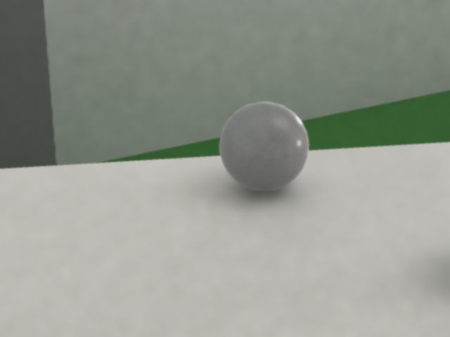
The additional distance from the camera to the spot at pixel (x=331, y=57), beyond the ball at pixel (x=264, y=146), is 4.3 m.
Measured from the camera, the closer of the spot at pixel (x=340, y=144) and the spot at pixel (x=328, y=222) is the spot at pixel (x=328, y=222).
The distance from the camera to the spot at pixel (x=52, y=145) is 3.3 m.
